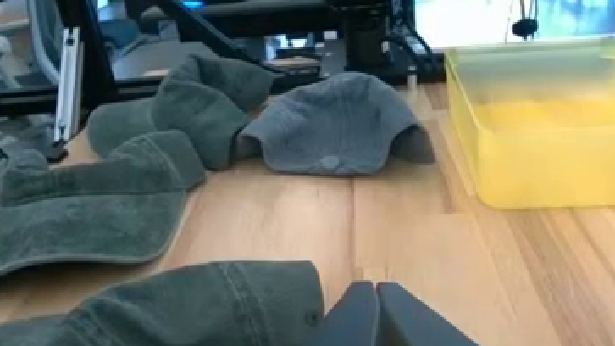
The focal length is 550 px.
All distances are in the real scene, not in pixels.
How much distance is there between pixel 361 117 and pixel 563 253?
216 millimetres

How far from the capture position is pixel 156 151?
48.7 centimetres

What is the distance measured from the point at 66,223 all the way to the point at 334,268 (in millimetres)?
194

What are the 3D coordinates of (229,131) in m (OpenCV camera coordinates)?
(-0.073, -0.039, 0.531)

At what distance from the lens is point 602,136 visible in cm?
37.9

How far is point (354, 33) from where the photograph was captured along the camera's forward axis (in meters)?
0.713

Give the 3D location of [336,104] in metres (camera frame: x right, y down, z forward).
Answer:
(0.028, -0.063, 0.520)

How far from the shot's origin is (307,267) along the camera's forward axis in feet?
1.030

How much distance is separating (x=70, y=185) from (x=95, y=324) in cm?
20.5

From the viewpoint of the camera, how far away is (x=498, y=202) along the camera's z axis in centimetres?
42.8

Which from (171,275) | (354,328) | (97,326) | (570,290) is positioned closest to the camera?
(354,328)

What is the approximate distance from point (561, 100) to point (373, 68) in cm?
23.3

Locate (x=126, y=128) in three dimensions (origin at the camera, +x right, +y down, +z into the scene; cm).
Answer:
(-18.9, -4.6, 58.6)

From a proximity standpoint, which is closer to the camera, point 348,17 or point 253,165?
point 253,165

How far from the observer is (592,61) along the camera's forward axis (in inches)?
24.11

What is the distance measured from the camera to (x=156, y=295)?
283 millimetres

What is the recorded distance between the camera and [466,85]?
63.2cm

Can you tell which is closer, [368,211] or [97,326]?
[97,326]

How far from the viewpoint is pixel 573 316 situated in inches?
12.83

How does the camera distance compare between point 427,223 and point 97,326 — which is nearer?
point 97,326

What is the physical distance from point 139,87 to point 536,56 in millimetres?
519

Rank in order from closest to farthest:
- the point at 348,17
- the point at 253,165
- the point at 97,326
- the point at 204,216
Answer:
the point at 97,326, the point at 204,216, the point at 253,165, the point at 348,17

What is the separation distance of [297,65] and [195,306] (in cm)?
54.9
